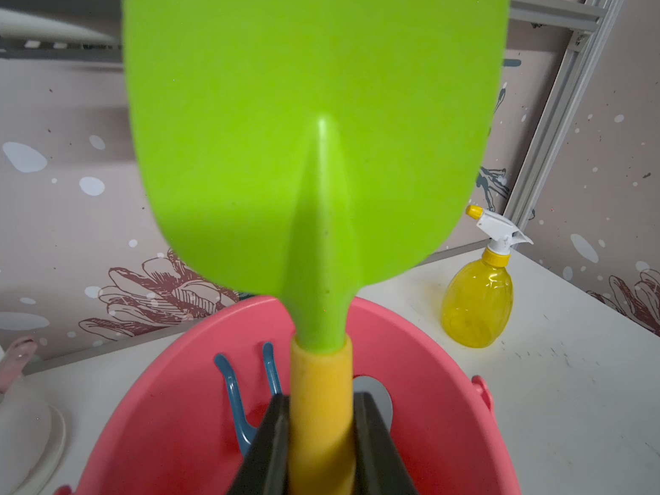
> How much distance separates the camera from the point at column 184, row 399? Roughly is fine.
The depth is 19cm.
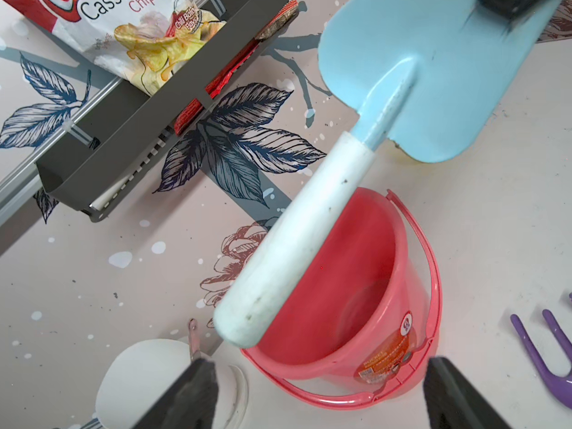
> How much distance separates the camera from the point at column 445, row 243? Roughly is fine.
The depth is 45cm.
